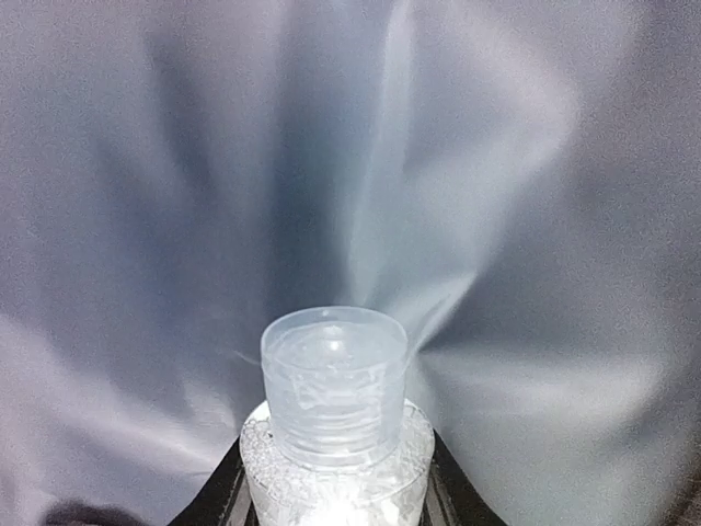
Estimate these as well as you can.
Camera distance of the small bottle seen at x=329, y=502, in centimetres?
About 6.1 centimetres

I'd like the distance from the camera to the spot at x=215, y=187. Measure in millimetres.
About 96 millimetres

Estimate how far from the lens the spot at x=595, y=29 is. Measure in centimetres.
About 8.8 centimetres

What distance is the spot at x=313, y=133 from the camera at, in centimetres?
About 10.0 centimetres

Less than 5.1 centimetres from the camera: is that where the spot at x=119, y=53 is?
No

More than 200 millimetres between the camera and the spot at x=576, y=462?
No

